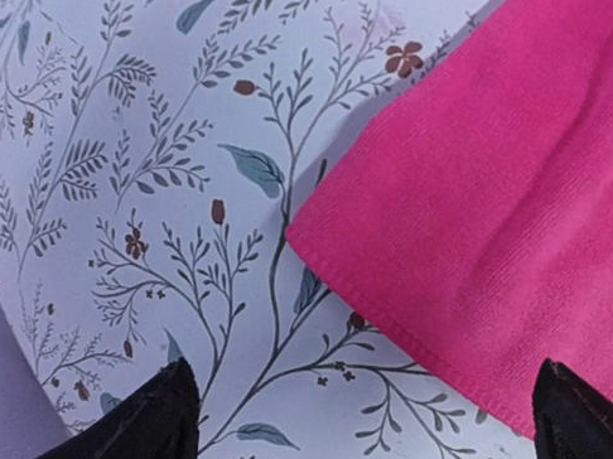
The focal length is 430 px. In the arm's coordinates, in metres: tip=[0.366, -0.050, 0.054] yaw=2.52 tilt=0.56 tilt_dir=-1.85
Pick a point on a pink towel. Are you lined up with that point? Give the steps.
Pink towel: at (560, 201)
Spot straight below the gripper: (394, 337)
Error right in the picture: about 0.056 m
Error up in the picture: about 0.046 m
Picture right, in the arm's axes = (cos(yaw), sin(yaw)) = (cos(2.52), sin(2.52)) = (-0.813, 0.582)
Picture up, in the arm's axes = (-sin(yaw), cos(yaw)) = (-0.582, -0.813)
Move = error right * picture right + error up * picture up = 0.056 * (-0.813, 0.582) + 0.046 * (-0.582, -0.813) = (-0.072, -0.005) m
New position = tip + move = (0.366, -0.050) + (-0.072, -0.005) = (0.294, -0.055) m
Distance to move = sqrt((-0.072)^2 + (-0.005)^2) = 0.072 m
Lined up (within 0.02 m)? 0.072 >= 0.02, so no
